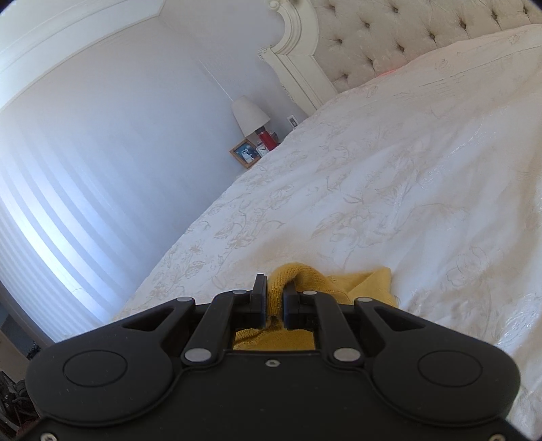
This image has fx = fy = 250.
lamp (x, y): (x=249, y=114)
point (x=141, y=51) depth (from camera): 4.3 feet
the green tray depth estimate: Can't see any green tray
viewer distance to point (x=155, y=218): 4.6 feet
